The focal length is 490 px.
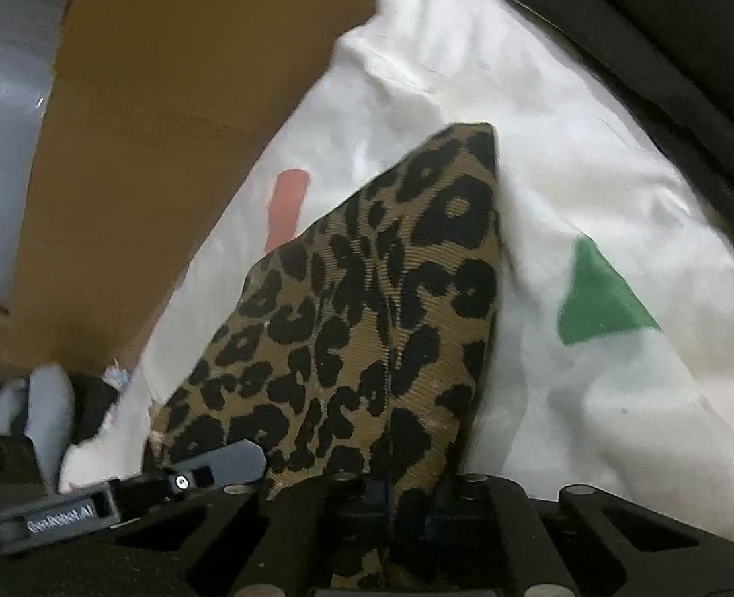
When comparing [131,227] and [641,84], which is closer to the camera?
[641,84]

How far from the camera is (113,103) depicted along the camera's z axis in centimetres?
34.0

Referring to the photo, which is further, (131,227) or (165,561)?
(131,227)

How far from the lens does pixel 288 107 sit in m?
0.37

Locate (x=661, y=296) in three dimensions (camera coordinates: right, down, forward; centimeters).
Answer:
(7.0, -0.2, 10.3)

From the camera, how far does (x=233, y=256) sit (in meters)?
0.36

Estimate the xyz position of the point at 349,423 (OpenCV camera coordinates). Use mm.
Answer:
(-6, 41, 159)

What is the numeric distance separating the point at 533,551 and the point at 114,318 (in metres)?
0.69

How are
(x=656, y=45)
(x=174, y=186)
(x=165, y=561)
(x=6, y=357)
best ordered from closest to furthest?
(x=165, y=561)
(x=656, y=45)
(x=174, y=186)
(x=6, y=357)

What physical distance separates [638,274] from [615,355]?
0.86 inches

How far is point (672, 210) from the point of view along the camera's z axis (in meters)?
0.11

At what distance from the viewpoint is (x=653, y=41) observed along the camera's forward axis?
0.360 ft

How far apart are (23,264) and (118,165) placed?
250mm

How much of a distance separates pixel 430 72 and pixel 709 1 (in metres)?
0.13

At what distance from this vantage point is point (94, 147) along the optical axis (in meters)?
0.38

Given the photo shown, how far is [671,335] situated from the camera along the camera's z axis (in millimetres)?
98

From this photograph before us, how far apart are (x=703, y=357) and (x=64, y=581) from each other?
0.419 ft

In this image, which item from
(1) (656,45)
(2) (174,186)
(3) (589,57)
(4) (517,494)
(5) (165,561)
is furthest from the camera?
(2) (174,186)

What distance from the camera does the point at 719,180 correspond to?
98 millimetres

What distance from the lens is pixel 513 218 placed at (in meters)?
0.13

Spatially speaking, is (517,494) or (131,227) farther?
(131,227)

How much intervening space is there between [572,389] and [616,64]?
4.01 inches

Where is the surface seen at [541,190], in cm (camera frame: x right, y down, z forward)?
(5.2, -3.3, 14.0)
